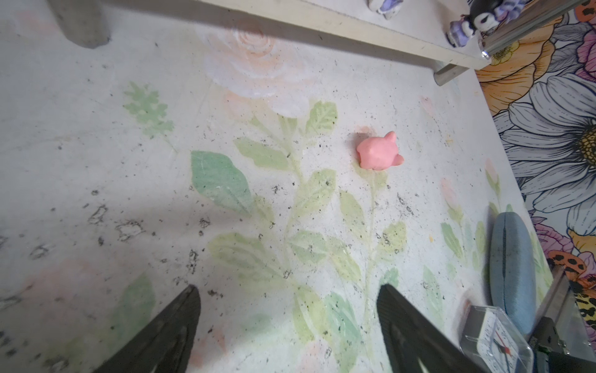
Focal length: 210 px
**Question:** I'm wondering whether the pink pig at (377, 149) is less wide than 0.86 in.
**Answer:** no

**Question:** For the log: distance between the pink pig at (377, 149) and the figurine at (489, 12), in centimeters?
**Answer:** ~17.3 cm

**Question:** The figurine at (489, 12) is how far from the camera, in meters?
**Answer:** ~0.207 m

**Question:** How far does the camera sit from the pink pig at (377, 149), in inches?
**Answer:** ~7.8 in

